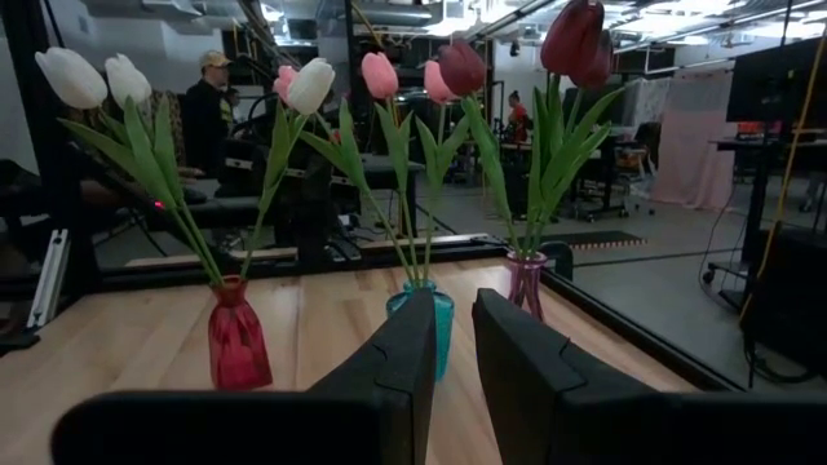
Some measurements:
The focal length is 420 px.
How far the fingers are from the green leaf near (x=119, y=153), in meters? Number only.
Answer: 0.370
How far the fingers are from the teal vase near (x=446, y=302), in meters? Number only.
Answer: 0.314
